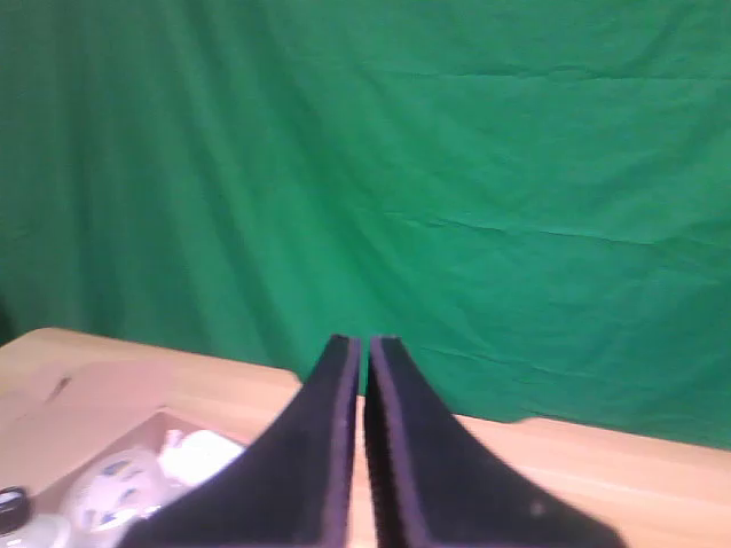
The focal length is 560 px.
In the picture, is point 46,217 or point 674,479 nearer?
point 674,479

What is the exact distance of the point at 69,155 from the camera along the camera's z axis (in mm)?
1227

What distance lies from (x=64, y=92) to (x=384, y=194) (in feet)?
2.34

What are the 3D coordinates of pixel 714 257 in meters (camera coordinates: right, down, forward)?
(0.513, -0.025, 0.839)

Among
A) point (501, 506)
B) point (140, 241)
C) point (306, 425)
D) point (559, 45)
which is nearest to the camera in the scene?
point (501, 506)

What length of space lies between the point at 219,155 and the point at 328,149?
0.749ft

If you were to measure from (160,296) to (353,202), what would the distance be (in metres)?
0.53

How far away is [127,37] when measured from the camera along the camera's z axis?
1.06 metres

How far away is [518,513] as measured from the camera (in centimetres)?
6.1

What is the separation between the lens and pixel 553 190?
2.972ft

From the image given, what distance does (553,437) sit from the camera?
73.8 centimetres

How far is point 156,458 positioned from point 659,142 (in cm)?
79.1

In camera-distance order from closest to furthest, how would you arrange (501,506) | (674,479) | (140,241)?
(501,506) → (674,479) → (140,241)

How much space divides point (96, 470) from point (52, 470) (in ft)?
0.15

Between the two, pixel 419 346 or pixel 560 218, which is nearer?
pixel 560 218

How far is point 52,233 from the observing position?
1.33 m

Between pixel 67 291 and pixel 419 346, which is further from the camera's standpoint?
pixel 67 291

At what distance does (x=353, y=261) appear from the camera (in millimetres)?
1067

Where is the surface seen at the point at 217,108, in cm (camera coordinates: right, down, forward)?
(-27.9, -31.3, 105.4)

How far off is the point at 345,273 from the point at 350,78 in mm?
357

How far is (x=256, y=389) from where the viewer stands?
0.84 metres

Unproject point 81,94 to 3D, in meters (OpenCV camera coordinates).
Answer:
(-0.577, -0.366, 1.144)

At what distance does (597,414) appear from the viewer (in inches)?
38.84
